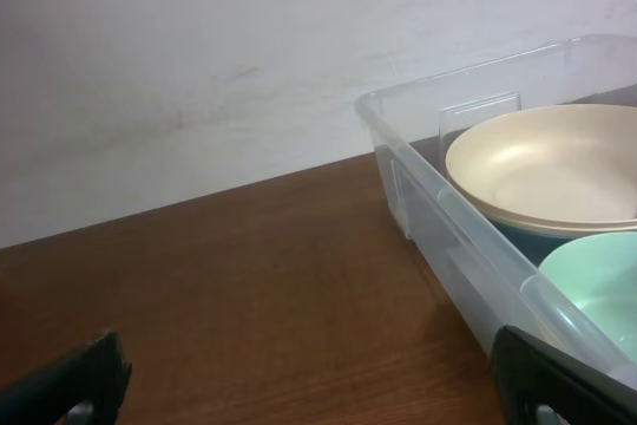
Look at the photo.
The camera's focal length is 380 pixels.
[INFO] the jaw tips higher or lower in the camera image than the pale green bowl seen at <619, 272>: Lower.
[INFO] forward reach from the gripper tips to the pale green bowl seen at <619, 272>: 5.4 inches.
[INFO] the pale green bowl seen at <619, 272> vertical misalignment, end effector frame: 2.9 inches down.
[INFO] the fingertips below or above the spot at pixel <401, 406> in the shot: Above.
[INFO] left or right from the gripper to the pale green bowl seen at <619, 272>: Right.
